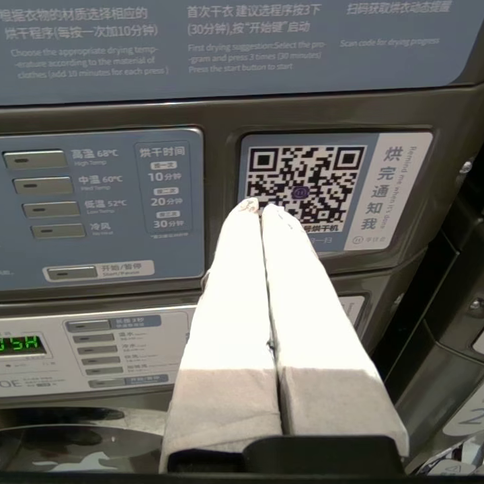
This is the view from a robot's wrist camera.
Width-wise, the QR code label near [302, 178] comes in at 97 millimetres.
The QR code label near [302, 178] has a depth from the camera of 233 millimetres.
